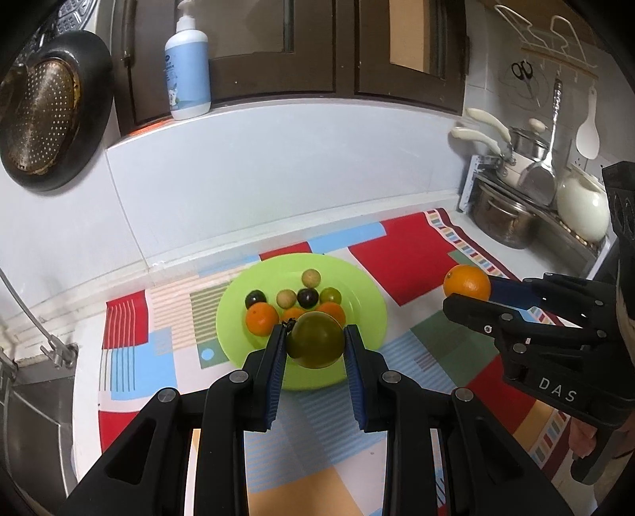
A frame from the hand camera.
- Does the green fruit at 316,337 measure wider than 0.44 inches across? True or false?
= True.
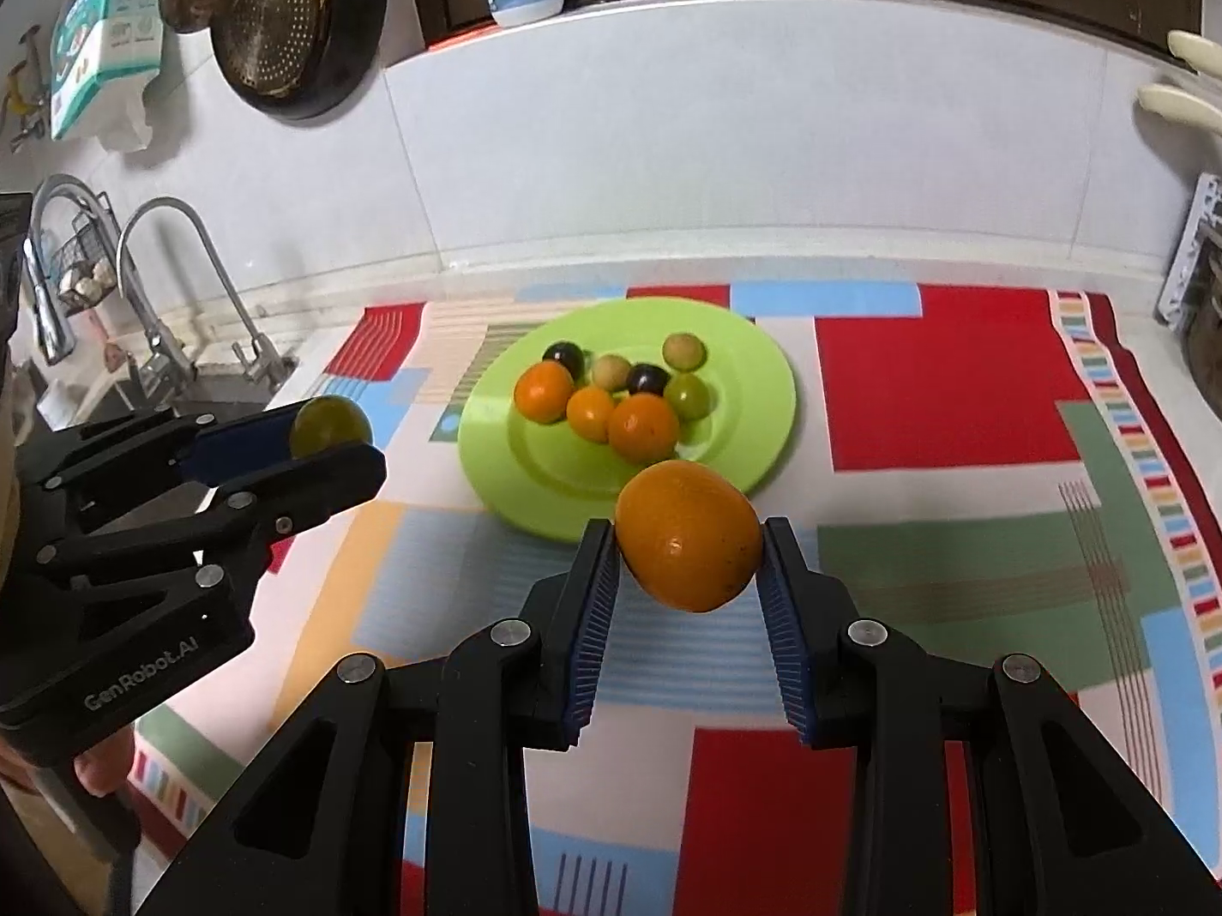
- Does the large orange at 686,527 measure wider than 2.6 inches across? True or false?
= False.
